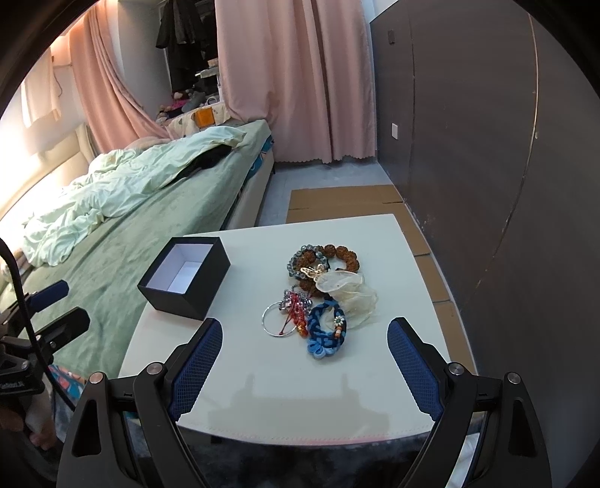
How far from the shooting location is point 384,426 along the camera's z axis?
169mm

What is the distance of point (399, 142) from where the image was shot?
1126 mm

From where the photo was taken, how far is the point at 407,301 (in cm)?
27.1

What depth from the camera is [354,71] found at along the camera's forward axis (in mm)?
1148

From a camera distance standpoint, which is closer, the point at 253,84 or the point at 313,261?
the point at 313,261

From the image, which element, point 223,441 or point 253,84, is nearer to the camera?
point 223,441

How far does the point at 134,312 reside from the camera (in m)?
0.317

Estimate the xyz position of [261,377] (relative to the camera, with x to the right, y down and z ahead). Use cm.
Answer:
(-4.6, 13.2, 23.0)

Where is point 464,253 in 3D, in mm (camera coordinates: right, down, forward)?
(554, -17, 660)

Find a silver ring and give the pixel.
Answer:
(278, 319)

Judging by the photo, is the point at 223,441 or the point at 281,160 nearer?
the point at 223,441

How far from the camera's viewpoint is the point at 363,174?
5.064 feet

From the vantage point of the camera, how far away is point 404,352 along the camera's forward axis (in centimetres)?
8.8

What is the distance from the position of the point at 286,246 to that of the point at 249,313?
13.5cm

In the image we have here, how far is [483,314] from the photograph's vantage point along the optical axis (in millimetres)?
540

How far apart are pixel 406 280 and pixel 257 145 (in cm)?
115.6

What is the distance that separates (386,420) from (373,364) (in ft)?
0.212

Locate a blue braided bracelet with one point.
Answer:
(325, 332)

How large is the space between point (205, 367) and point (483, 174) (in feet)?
2.470
